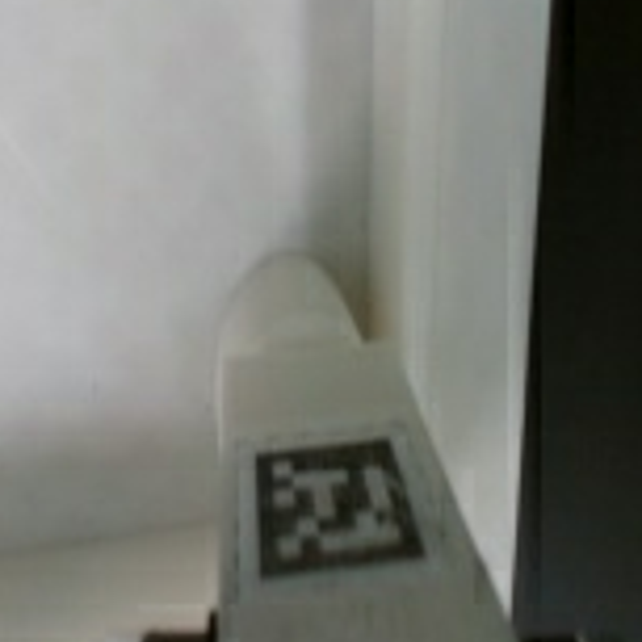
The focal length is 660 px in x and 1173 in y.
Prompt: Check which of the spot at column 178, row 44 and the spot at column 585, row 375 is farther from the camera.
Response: The spot at column 585, row 375

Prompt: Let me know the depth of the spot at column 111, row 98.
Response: 13.6cm

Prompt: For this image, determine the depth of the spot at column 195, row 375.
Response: 15.1cm

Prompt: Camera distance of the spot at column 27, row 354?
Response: 14.3cm

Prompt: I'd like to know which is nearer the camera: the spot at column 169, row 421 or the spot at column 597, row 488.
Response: The spot at column 169, row 421

